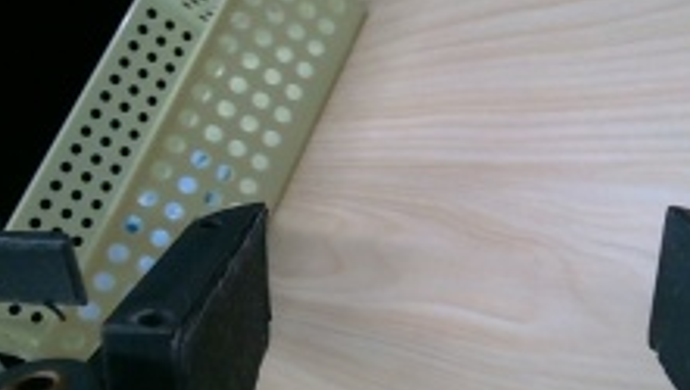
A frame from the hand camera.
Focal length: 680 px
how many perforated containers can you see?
Just one
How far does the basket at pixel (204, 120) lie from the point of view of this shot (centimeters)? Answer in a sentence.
The depth is 35.4 cm.
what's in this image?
A pale yellow-green container with rows of round holes sits on a light wood-grain surface, with black gripper parts in the foreground.
